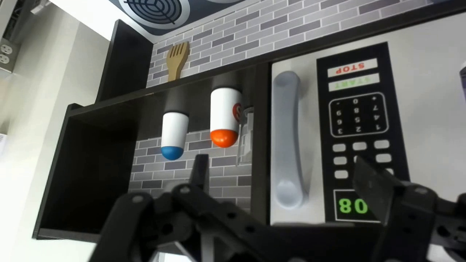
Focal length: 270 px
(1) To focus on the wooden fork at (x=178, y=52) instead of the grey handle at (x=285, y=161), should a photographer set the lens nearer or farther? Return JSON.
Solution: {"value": "farther"}
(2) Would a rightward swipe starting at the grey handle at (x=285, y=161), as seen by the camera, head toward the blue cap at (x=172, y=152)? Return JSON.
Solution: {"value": "no"}
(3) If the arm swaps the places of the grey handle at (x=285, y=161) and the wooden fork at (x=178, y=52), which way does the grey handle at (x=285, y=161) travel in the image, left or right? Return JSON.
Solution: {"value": "left"}
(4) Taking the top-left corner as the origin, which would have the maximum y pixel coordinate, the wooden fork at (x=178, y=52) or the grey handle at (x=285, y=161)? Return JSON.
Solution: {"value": "the grey handle"}
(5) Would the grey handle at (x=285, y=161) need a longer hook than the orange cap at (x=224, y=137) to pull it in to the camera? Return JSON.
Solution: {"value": "no"}
